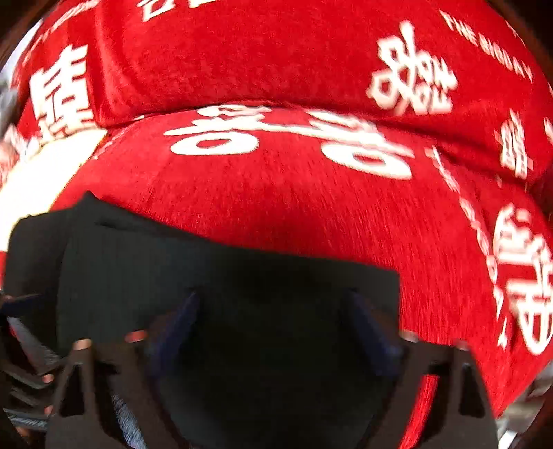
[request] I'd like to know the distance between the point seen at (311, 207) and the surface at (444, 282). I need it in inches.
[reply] About 6 inches
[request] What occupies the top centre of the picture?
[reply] Red material with pale characters
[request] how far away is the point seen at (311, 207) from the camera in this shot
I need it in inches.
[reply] About 7 inches
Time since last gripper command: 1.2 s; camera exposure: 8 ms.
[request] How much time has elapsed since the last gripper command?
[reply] 1.2 s
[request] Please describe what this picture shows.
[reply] A dark, soft-looking item lies in front of bright red material decorated with pale, Chinese-style characters, with blurred dark jaws in the foreground.
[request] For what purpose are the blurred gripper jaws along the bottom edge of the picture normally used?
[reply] They are normally used for grasping and holding objects.
